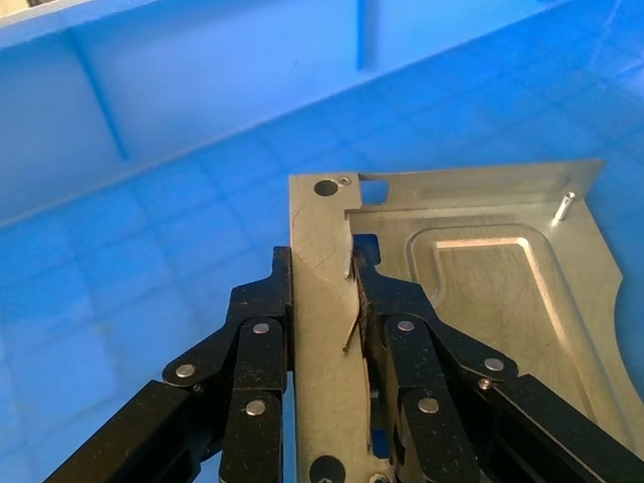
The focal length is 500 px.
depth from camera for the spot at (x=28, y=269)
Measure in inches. 10.2 in
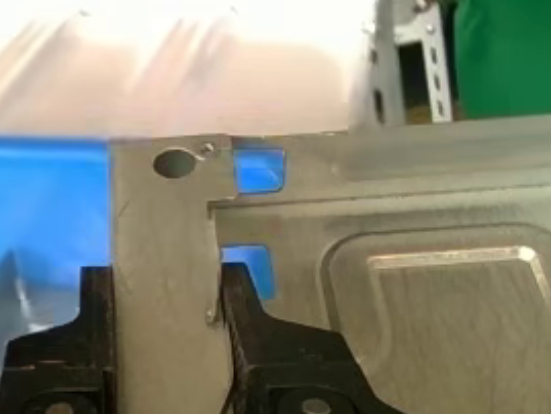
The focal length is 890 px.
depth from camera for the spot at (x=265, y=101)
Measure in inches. 22.2 in
